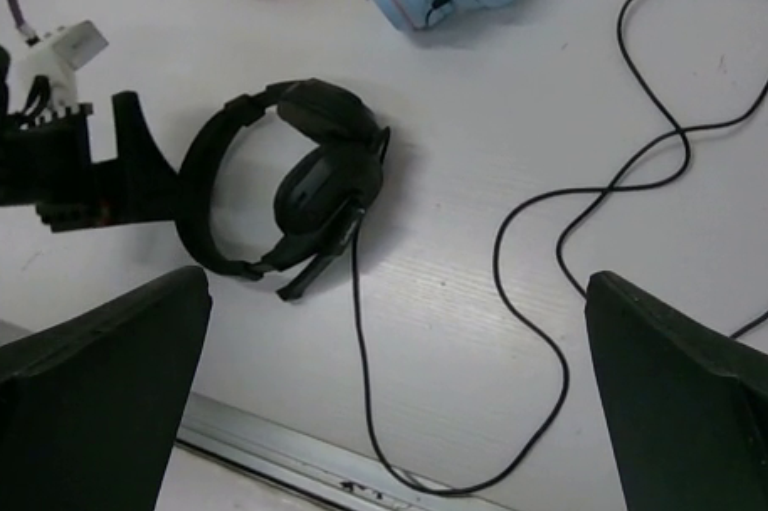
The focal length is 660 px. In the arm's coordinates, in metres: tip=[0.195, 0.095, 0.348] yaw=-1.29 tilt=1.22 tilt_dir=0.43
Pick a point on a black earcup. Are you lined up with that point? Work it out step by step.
Black earcup: pixel (340, 175)
Where the gripper would land if lowered straight down: (591, 371)
Offset right in the image ≈ -0.163 m
Offset up in the image ≈ 0.139 m
Image right, in the arm's axes = (cos(yaw), sin(yaw)) = (cos(-1.29), sin(-1.29)) = (0.277, -0.961)
Image up, in the arm's axes = (-sin(yaw), cos(yaw)) = (0.961, 0.277)
Move = offset right × image right + offset up × image up = -0.163 × (0.277, -0.961) + 0.139 × (0.961, 0.277) = (0.088, 0.195) m
Goal = tip + move = (0.195, 0.095) + (0.088, 0.195) = (0.283, 0.290) m
Distance to move = √(0.088² + 0.195²) = 0.214 m
Lined up (within 0.02 m)? 0.214 ≥ 0.02, so no
